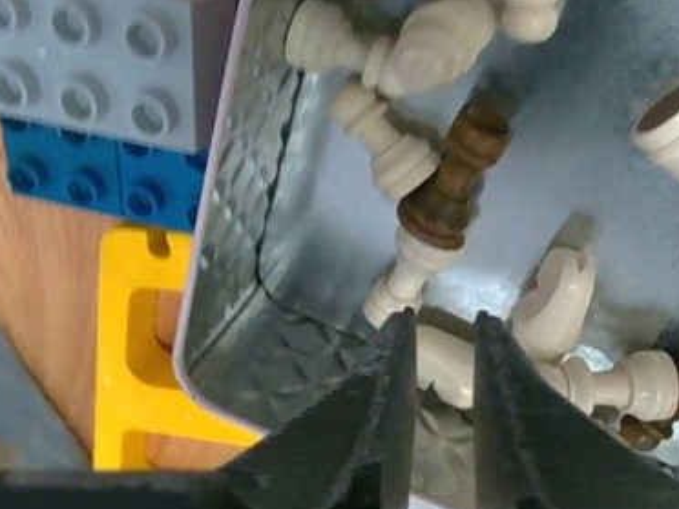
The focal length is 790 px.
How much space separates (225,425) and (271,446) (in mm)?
155

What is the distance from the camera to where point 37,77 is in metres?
0.17

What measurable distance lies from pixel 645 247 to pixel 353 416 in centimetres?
11.4

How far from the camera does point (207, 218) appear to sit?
0.16 metres

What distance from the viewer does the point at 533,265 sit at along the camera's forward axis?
0.19 m

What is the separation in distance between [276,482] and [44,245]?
194 millimetres

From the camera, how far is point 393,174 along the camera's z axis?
0.17 meters

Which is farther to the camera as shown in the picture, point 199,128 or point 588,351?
point 588,351

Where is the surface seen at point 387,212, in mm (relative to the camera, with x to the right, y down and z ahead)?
(13, -11, 201)

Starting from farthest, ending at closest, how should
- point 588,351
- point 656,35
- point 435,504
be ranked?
point 588,351 → point 435,504 → point 656,35

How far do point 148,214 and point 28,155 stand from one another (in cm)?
3.4

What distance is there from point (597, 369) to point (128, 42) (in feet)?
0.44

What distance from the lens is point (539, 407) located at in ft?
0.31

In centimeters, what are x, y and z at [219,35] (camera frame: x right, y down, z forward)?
(-2.4, -4.5, 16.7)

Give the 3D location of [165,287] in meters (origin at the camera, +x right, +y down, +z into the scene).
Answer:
(-0.046, 0.009, 0.221)

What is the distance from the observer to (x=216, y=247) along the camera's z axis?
0.18 m

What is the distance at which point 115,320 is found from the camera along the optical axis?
23.2cm

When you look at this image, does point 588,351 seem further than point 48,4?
Yes

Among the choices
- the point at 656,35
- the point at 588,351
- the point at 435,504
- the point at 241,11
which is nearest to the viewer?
the point at 241,11

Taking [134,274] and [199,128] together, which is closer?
[199,128]

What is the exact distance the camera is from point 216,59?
16.7 cm

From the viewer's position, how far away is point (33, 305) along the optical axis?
0.26 meters

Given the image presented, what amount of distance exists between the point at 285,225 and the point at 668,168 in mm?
100
